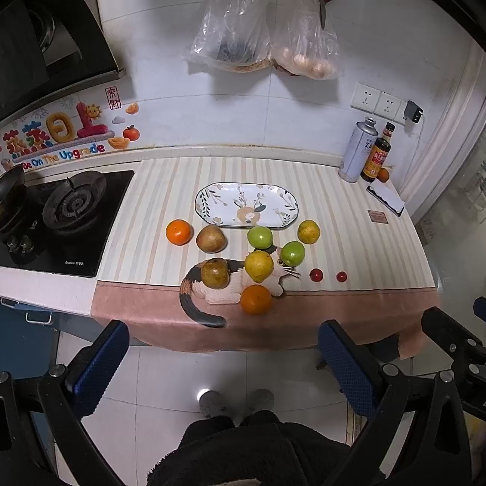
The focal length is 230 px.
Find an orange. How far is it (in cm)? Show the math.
Pixel: (256, 299)
Edge pixels: (239, 299), (271, 299)
Apparent size = 271 - 239 = 32 px
Physical size ≈ 6.6 cm
Distance from the camera = focal length * physical size / apparent size = 230 * 6.6 / 32 = 47.4 cm
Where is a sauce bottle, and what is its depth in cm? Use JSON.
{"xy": [375, 159], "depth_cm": 61.0}
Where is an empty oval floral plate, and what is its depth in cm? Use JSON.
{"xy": [246, 205], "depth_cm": 62.0}
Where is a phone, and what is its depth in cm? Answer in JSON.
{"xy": [386, 198], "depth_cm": 64.1}
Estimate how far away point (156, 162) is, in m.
0.734
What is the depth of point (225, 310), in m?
0.478
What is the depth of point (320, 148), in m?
0.687
